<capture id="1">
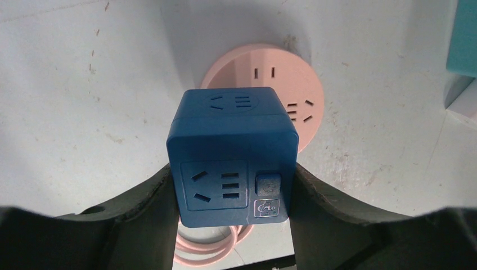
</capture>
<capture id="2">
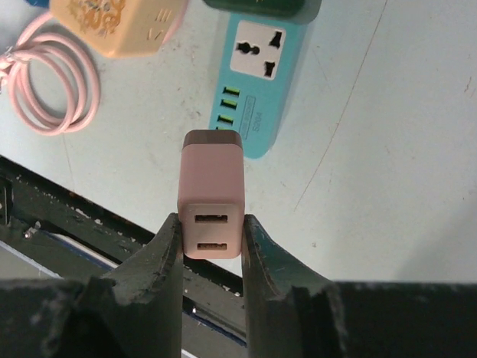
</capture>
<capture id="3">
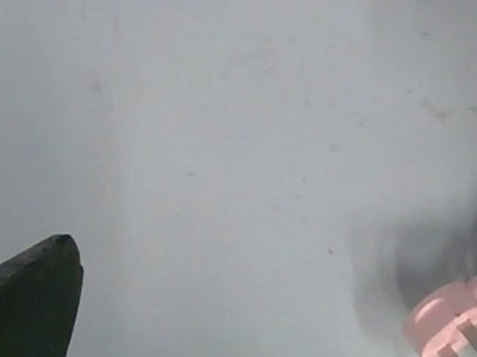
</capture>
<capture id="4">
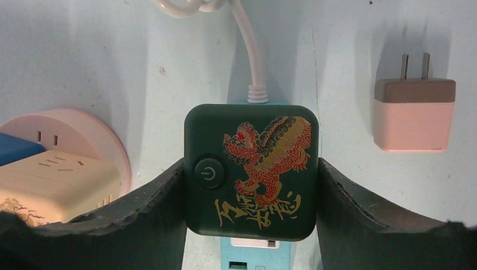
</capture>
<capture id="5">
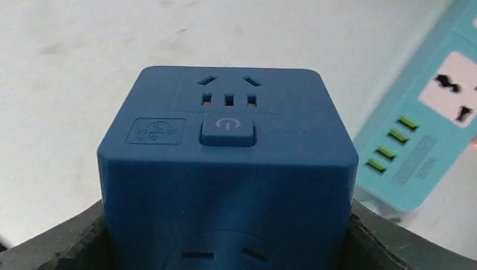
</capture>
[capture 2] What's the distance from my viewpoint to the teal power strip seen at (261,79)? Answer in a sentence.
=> That's 23.4 cm.
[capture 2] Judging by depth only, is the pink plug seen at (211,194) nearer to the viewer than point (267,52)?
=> Yep.
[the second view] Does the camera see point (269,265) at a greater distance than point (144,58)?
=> Nope.
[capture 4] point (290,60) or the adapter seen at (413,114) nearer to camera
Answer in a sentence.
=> It looks like the adapter seen at (413,114) is nearer.
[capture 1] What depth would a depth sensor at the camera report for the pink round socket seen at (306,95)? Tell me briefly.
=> 19.0 cm from the camera.
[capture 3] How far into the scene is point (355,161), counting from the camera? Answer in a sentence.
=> I'd say 32.5 cm.
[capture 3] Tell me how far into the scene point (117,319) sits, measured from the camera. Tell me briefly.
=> Around 35.5 cm.
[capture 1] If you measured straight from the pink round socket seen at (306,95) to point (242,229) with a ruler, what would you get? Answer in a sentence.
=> My estimate is 17.3 cm.
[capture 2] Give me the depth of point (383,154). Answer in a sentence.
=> Point (383,154) sits about 25.6 cm away.
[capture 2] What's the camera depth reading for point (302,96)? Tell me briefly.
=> About 25.9 cm.
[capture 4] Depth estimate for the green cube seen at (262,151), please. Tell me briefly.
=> Roughly 11.5 cm from the viewpoint.
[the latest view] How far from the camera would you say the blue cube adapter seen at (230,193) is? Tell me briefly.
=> Estimated at 9.0 cm.
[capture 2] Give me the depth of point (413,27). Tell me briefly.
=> Somewhere near 22.2 cm.
